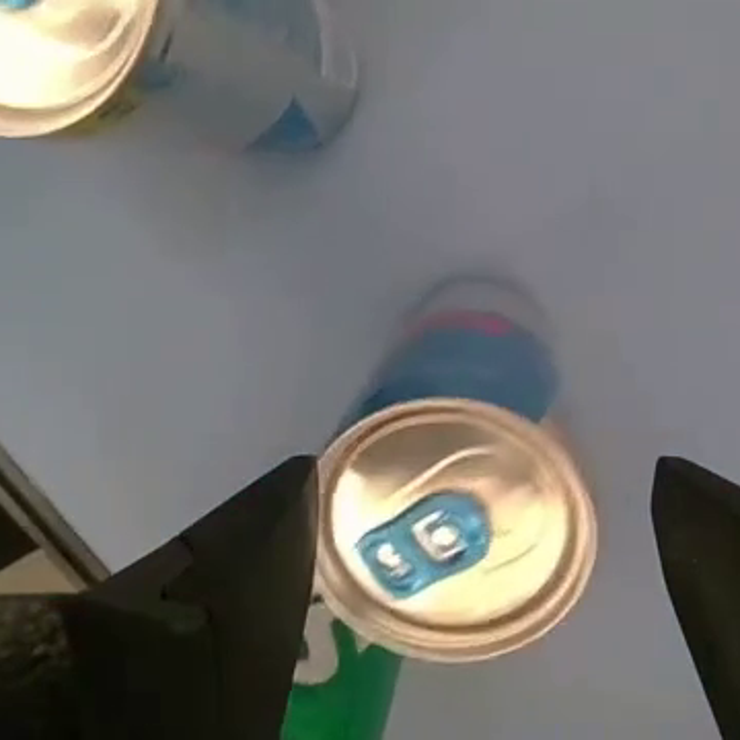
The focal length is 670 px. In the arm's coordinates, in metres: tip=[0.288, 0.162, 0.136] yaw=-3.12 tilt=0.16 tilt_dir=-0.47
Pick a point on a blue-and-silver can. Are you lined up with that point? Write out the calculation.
Blue-and-silver can: pixel (457, 527)
Spot straight below the gripper: (495, 474)
Error right in the picture ≈ -0.006 m
Error up in the picture ≈ -0.009 m
Picture right, in the arm's axes = (cos(yaw), sin(yaw)) = (cos(-3.12), sin(-3.12)) = (-1.000, -0.022)
Picture up, in the arm's axes = (-sin(yaw), cos(yaw)) = (0.022, -1.000)
Move = error right * picture right + error up * picture up = -0.006 * (-1.000, -0.022) + (-0.009) * (0.022, -1.000) = (0.006, 0.009) m
New position = tip + move = (0.288, 0.162) + (0.006, 0.009) = (0.294, 0.171) m
Length of the move = sqrt(0.006^2 + 0.009^2) = 0.011 m
Lined up (within 0.02 m)? 0.011 < 0.02, so yes
